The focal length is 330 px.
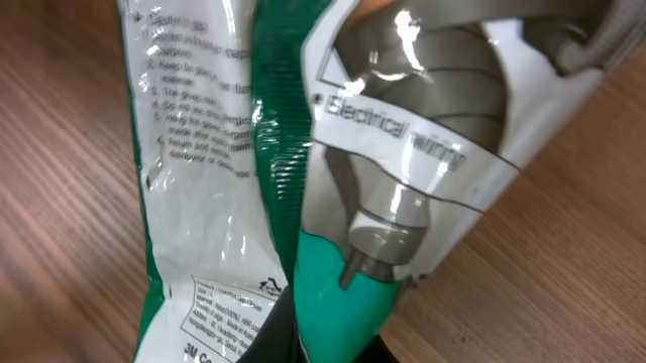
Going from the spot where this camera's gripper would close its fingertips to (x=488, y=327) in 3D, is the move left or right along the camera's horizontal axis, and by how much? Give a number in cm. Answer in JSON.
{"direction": "right", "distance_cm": 10.7}

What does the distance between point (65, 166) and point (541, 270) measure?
1.104 ft

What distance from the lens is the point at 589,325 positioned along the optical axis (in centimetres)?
19.9

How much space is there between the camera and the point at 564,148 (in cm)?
19.9

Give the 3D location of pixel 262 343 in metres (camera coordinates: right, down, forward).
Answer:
(-0.011, 0.031, 0.061)

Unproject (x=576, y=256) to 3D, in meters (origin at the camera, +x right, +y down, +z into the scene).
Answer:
(0.158, 0.047, 0.199)

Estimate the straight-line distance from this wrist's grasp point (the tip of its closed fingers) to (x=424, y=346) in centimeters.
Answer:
15.3

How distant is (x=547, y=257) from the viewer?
0.660 ft

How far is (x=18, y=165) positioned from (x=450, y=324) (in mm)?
331

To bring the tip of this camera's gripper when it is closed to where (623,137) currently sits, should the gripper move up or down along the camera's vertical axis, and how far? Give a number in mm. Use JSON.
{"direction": "up", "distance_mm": 61}

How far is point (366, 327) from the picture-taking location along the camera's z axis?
6.4 cm

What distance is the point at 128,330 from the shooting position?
23.7 centimetres

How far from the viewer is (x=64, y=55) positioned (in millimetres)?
240

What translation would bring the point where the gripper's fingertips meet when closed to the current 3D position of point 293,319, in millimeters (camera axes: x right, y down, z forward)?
(-6, -5, -24)

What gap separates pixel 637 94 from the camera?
0.194m

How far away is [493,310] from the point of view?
20.6cm

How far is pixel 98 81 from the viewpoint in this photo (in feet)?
0.776

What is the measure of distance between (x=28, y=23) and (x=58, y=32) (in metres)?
0.025

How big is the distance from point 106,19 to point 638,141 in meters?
0.360

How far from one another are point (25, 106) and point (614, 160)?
0.405 meters

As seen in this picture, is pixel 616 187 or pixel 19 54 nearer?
pixel 616 187

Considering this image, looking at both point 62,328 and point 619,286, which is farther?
point 62,328

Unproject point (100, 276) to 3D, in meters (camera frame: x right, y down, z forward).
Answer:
(-0.162, 0.071, 0.239)

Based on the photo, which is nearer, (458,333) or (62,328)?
(458,333)

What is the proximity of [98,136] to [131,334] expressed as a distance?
147 millimetres
